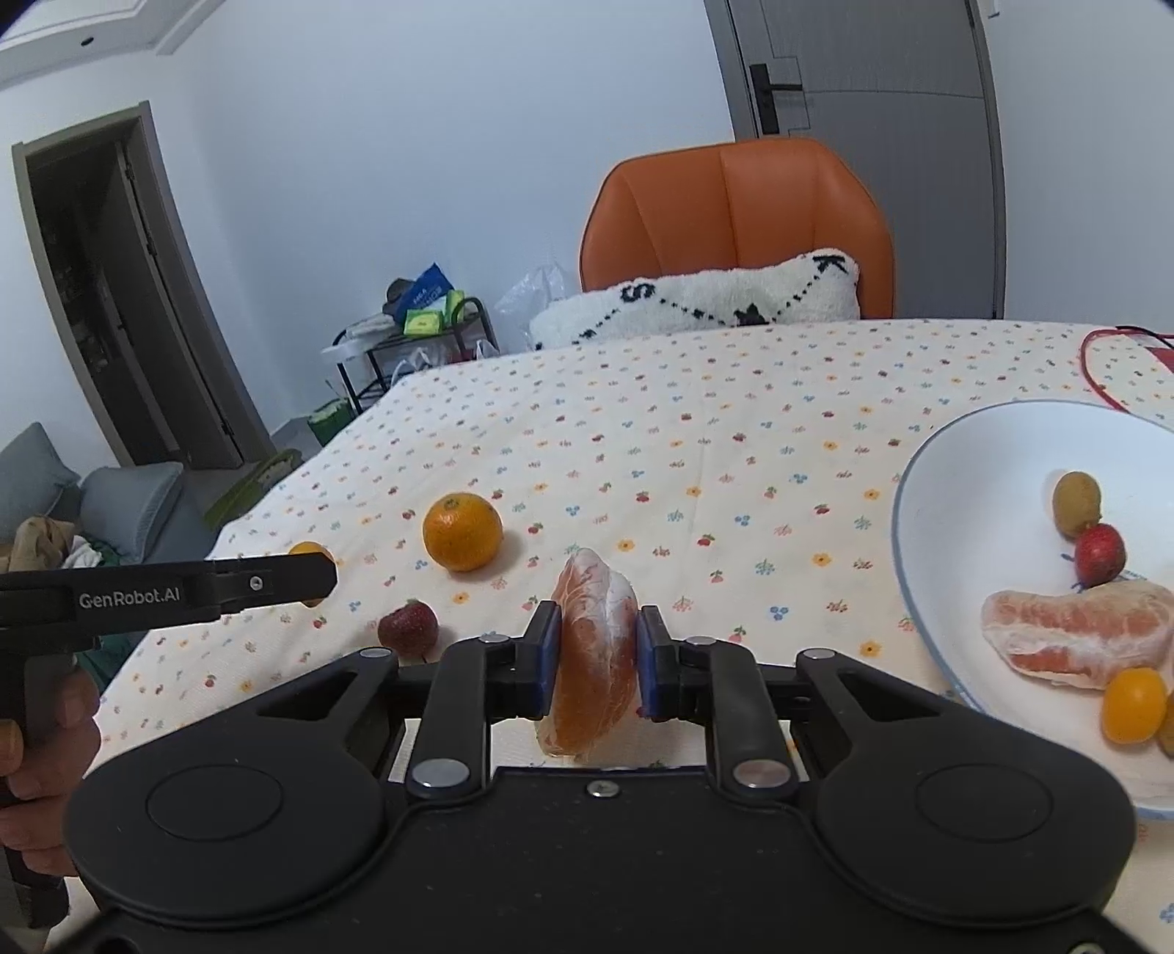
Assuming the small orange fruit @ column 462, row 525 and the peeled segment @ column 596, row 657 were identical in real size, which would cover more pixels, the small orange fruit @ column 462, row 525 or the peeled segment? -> the peeled segment
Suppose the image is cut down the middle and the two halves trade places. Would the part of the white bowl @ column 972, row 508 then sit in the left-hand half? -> yes
